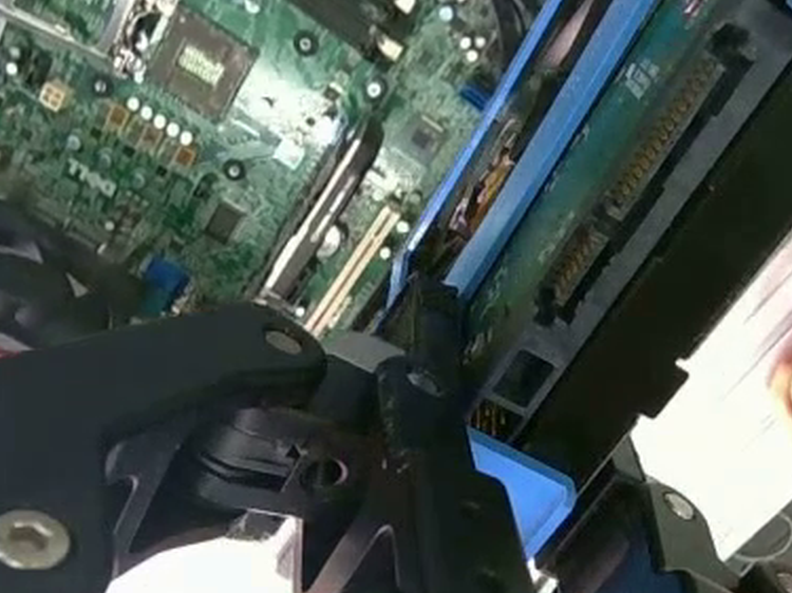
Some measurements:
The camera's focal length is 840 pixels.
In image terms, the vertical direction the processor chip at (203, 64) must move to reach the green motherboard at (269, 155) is down.
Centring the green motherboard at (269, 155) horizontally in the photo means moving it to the right.
